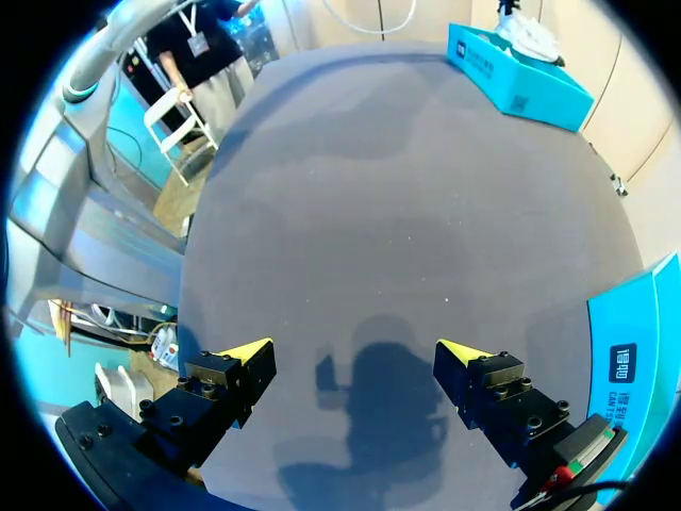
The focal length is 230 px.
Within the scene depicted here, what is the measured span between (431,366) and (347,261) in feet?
0.512

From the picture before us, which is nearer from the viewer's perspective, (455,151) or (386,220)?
(386,220)

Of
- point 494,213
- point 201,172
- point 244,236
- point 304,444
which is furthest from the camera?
point 201,172

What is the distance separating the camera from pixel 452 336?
0.222 meters

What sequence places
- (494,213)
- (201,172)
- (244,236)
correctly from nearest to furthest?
(494,213) → (244,236) → (201,172)

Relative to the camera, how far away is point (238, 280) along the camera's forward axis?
27.9cm

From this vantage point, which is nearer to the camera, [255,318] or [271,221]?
[255,318]

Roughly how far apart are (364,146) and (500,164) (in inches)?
9.01

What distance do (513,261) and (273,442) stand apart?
0.385m

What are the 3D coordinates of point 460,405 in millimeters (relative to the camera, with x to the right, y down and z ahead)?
(43, 59, 72)

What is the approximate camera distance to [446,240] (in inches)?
10.18

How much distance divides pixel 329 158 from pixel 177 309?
0.756m

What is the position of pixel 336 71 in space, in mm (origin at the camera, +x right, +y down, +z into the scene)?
(-51, -524, 450)

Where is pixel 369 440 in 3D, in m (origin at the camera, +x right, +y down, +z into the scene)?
(0.016, 0.202, 0.195)

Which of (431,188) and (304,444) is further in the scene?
(431,188)

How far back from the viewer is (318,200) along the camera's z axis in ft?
0.989

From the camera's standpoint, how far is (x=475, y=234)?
0.839 feet

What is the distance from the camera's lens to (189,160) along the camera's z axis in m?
1.610

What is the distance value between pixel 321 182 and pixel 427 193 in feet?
0.496

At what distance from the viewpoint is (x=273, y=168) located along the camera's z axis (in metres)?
0.338

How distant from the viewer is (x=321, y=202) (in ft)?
0.984

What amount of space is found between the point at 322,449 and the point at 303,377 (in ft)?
0.325

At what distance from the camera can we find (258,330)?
0.831ft
